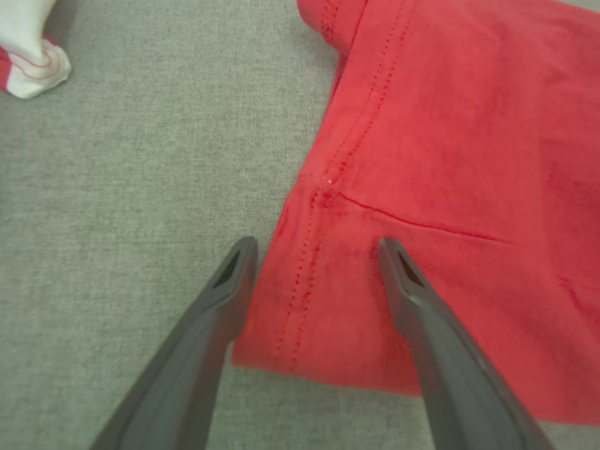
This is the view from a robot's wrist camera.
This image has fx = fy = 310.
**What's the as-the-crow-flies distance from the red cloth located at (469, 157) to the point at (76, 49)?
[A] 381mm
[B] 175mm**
B

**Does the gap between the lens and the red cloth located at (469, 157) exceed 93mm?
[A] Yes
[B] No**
A

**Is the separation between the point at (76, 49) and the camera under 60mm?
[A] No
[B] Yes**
A

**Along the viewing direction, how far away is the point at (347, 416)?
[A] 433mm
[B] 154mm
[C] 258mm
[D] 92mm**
D

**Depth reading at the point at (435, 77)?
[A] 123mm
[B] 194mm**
A

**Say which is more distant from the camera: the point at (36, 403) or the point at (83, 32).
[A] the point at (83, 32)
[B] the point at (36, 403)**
A

